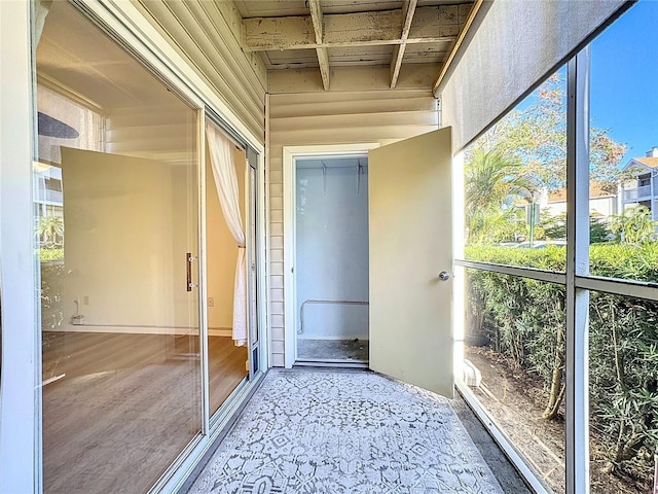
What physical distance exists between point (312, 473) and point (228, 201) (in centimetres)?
202

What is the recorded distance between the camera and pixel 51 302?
1.26 meters

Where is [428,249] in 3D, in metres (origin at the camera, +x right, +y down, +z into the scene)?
(0.83, 0.02, 2.57)

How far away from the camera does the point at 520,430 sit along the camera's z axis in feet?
5.85

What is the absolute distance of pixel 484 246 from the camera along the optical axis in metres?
2.27

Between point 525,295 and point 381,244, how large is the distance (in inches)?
51.7

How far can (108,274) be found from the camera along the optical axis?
283cm

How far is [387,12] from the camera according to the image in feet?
7.52

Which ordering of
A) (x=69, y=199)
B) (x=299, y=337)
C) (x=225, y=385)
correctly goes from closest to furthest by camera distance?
(x=69, y=199) → (x=225, y=385) → (x=299, y=337)

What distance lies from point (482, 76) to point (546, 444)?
7.35 ft

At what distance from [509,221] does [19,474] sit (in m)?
2.38

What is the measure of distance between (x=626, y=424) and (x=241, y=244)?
2654mm

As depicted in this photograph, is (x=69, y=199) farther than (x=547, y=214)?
Yes

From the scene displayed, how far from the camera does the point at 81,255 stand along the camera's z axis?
2305 mm

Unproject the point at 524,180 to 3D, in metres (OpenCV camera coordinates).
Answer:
(1.13, -0.38, 1.77)

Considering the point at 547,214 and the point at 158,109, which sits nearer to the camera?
the point at 547,214

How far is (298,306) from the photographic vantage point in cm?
414

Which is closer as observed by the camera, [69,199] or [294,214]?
[69,199]

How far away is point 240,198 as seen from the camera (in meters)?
2.74

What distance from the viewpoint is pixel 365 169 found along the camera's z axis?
158 inches

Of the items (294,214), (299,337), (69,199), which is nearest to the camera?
(69,199)

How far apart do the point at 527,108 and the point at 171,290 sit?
2.84 m

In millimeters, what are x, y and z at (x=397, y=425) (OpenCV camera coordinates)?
(463, 1209, 2076)
